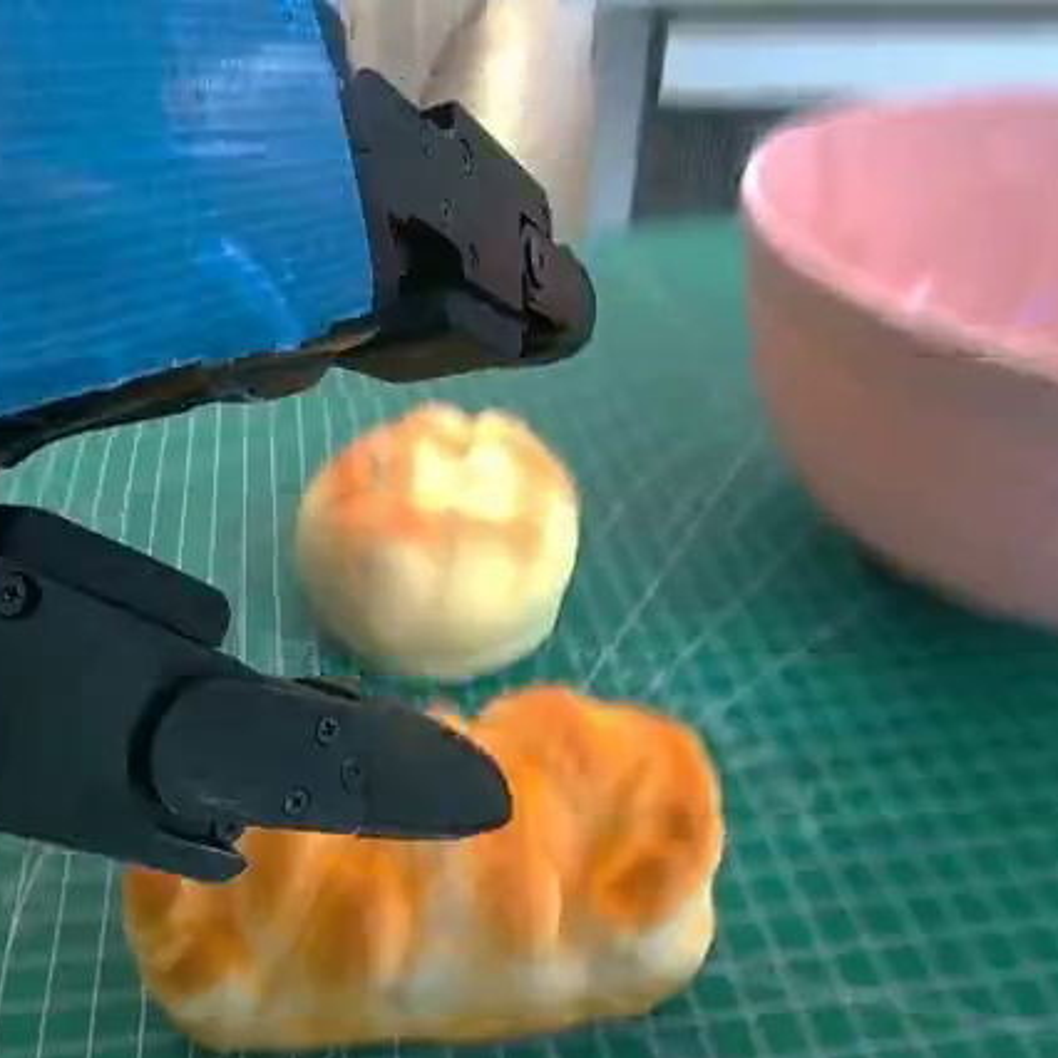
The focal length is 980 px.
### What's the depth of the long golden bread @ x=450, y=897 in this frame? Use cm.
roughly 16.2 cm

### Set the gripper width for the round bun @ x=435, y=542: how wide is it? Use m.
roughly 0.071 m

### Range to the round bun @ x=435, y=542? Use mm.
roughly 230 mm

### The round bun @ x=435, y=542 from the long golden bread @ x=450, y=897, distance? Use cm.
roughly 9.3 cm

